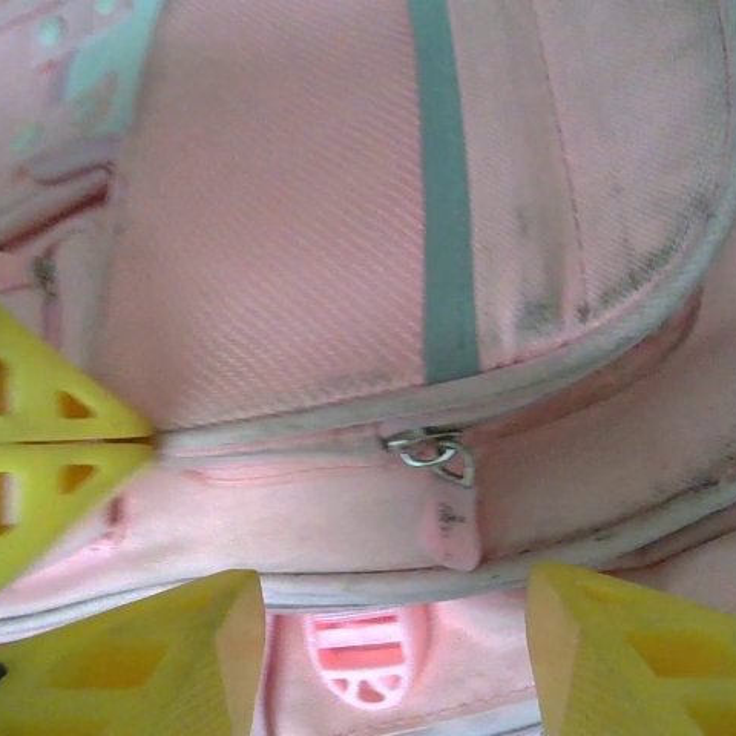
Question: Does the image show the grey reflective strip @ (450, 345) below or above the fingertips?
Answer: Above.

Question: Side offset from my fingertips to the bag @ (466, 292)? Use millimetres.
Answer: 14 millimetres right.

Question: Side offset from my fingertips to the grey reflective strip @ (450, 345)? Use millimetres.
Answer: 10 millimetres right.

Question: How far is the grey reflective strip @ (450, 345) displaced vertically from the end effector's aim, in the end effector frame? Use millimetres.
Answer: 30 millimetres up.

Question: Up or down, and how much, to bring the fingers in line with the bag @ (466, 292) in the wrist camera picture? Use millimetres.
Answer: 38 millimetres up.

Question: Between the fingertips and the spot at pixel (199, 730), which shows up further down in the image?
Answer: The spot at pixel (199, 730).

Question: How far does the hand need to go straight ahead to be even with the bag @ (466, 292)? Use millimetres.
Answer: 34 millimetres.

